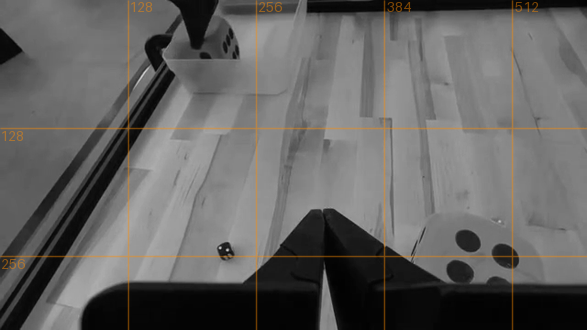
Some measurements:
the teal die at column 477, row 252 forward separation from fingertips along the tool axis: 8.2 centimetres.
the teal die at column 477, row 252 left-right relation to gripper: Right.
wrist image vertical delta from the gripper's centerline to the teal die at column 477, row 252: Down: 7.4 centimetres.
